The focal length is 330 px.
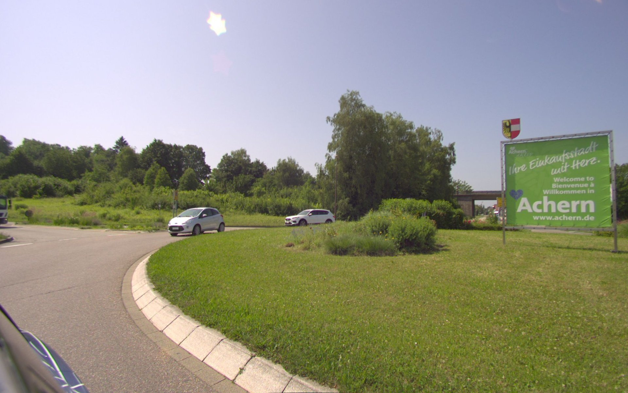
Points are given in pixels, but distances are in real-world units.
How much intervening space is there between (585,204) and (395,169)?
152 ft

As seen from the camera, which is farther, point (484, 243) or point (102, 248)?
point (102, 248)

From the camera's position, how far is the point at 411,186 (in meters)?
61.4

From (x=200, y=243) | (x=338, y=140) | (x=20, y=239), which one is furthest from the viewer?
(x=338, y=140)

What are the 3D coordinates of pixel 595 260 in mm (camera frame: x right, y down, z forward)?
(6526, 1436, 7436)

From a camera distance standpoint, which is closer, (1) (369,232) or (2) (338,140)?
(1) (369,232)

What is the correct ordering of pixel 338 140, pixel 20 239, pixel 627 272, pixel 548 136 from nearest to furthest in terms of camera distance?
pixel 627 272 < pixel 548 136 < pixel 20 239 < pixel 338 140

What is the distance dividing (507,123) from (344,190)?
1508 inches

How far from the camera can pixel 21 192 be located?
5916 centimetres

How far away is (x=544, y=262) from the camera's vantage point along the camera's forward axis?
7273 mm

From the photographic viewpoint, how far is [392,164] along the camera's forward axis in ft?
172

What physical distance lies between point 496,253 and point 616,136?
469 cm

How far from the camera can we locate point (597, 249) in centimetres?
913

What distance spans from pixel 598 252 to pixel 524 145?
11.3 ft

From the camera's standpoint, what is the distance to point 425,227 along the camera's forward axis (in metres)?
8.79

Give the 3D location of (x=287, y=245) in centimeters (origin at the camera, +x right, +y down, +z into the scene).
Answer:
(-68, 150, 1012)

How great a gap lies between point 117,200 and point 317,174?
30.5 metres

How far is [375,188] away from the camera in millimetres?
47934

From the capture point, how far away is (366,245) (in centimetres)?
817

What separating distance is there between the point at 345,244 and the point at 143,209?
1842 inches

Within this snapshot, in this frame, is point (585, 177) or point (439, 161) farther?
point (439, 161)

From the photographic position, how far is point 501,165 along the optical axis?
10.3 metres

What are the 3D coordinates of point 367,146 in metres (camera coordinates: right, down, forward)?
(8.57, -6.96, 48.22)
